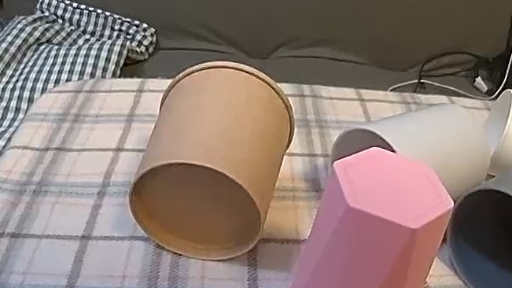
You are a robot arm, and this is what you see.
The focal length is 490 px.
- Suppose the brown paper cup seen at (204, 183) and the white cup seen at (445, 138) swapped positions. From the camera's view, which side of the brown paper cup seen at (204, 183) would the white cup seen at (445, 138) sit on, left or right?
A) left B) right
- A
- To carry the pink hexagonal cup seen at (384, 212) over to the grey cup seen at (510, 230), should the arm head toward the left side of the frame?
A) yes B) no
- B
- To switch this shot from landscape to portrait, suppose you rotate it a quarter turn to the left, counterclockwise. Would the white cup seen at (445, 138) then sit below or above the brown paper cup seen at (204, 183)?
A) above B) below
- A
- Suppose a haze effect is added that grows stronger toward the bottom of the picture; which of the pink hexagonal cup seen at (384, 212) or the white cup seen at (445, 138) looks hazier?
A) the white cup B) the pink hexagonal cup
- B
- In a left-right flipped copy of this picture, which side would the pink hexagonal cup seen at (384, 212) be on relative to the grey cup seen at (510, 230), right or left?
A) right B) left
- A
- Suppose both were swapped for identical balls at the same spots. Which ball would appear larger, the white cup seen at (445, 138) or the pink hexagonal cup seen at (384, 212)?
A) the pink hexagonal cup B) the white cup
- A
